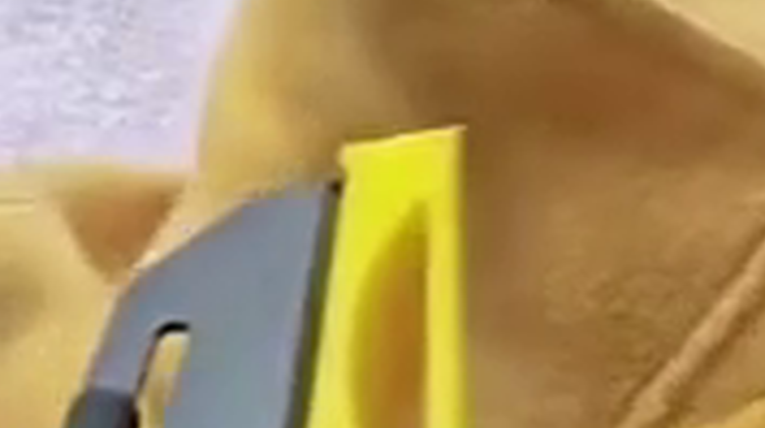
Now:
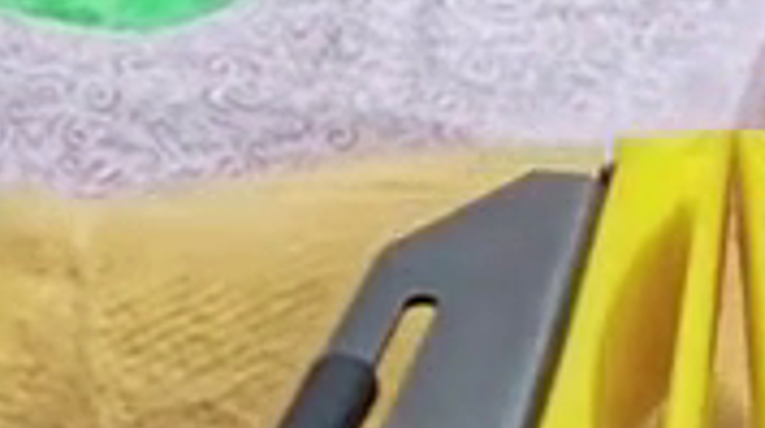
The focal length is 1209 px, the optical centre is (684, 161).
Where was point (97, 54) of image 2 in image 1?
out of view
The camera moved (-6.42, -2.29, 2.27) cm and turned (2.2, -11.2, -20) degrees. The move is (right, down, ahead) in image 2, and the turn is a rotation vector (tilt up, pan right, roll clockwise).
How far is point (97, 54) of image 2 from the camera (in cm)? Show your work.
In image 1: out of view, so can't triangulate
Depth by eye ≈ 23.1 cm
